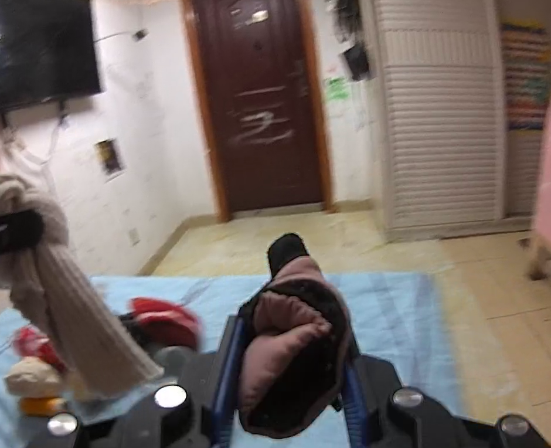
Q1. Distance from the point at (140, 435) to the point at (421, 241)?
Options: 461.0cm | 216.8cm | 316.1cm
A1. 216.8cm

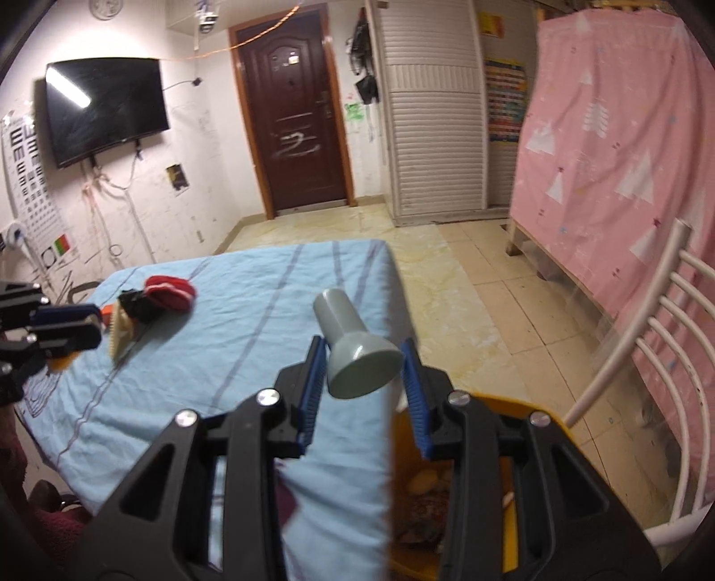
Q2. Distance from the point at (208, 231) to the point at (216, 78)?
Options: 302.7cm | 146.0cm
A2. 146.0cm

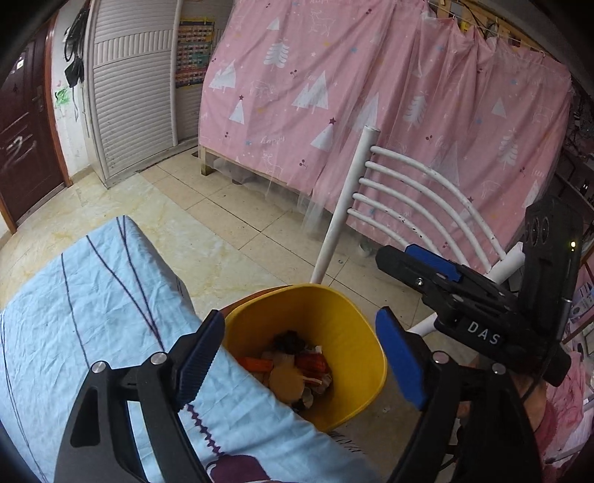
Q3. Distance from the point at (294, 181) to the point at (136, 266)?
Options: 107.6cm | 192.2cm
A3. 107.6cm

